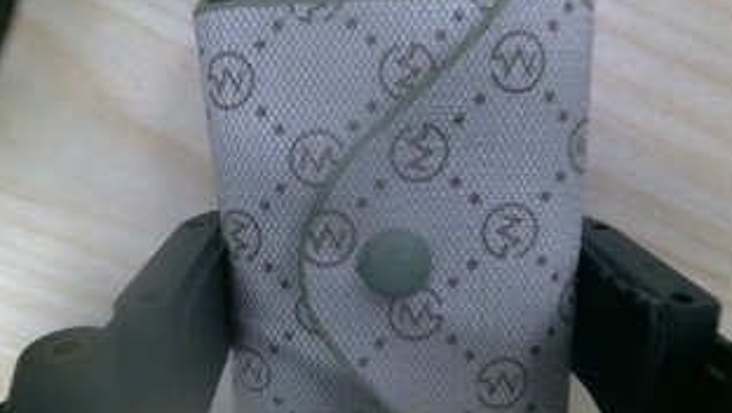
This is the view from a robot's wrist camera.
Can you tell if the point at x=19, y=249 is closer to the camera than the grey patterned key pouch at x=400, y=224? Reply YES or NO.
NO
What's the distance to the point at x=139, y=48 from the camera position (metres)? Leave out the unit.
0.095
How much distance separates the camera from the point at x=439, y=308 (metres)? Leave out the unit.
0.072
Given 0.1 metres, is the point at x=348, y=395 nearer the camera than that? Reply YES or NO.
YES
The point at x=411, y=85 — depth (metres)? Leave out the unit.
0.067
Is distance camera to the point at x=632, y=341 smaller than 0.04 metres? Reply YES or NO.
NO
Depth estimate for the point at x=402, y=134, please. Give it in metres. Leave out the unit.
0.067
